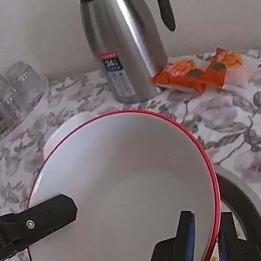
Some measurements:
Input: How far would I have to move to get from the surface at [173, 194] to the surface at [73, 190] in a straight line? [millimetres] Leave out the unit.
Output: 66
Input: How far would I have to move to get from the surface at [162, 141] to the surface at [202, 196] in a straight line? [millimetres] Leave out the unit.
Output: 38
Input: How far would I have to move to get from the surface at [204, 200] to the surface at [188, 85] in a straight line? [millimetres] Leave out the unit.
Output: 336
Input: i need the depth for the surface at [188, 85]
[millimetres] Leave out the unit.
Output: 434
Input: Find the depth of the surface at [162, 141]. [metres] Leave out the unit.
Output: 0.146
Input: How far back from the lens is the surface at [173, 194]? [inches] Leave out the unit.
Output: 5.9
